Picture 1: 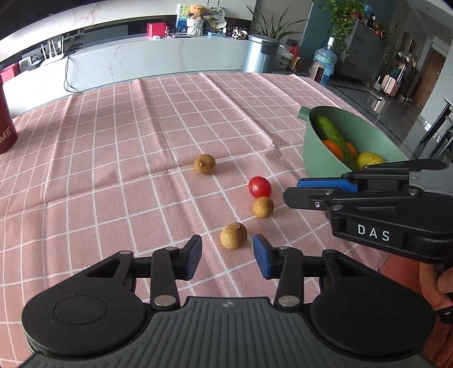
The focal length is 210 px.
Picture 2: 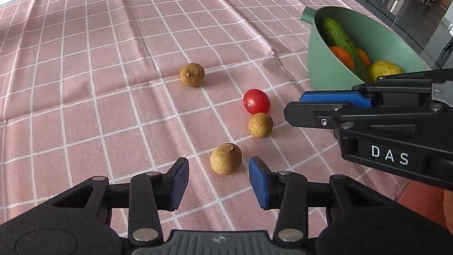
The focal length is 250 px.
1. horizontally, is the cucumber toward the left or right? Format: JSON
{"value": "right"}
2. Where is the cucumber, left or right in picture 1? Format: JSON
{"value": "right"}
